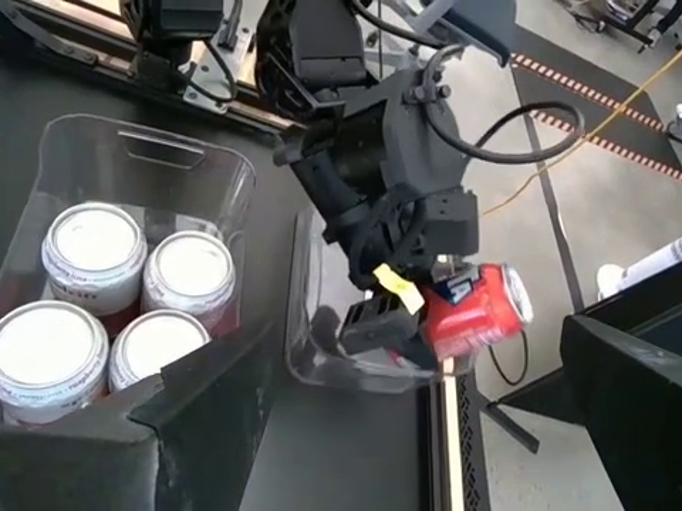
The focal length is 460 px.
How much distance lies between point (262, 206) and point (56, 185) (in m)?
0.207

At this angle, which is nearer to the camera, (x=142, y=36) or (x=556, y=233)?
(x=142, y=36)

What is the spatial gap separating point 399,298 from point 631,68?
452.4 cm

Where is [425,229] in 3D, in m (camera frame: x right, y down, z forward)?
(0.063, -0.019, 0.338)

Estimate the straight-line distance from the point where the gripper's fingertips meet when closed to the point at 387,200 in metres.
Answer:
0.237

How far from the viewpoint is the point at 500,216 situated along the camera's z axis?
205.1 centimetres

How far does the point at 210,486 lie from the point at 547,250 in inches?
86.87

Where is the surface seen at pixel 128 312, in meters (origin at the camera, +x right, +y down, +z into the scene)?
(-0.164, 0.045, 0.368)

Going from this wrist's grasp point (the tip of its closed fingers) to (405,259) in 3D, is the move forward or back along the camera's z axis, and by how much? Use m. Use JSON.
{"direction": "forward", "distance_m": 0.246}

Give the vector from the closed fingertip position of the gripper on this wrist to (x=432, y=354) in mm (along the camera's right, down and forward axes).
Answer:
(58, 63, 269)

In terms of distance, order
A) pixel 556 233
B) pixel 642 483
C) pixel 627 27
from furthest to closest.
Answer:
pixel 627 27
pixel 556 233
pixel 642 483

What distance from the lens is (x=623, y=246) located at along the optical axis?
2308 millimetres

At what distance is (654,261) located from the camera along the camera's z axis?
1879mm

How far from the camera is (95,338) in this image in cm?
29.5

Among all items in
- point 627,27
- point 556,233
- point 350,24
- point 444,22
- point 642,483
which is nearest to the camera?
point 642,483

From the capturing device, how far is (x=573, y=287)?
198.3cm

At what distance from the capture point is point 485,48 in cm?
176.6

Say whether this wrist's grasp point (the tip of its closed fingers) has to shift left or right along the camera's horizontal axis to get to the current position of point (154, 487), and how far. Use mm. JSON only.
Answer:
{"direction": "left", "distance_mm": 42}

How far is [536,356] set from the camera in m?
1.684

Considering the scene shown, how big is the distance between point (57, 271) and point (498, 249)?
6.000ft

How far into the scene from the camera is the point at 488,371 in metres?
1.572

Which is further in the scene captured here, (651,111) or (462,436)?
(651,111)

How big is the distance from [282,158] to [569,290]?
1926 millimetres

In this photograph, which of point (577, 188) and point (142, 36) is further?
point (577, 188)

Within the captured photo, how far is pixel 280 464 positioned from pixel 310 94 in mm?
317

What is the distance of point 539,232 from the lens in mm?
2100

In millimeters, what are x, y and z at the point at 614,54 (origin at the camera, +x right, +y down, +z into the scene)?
(2350, -1729, 3758)
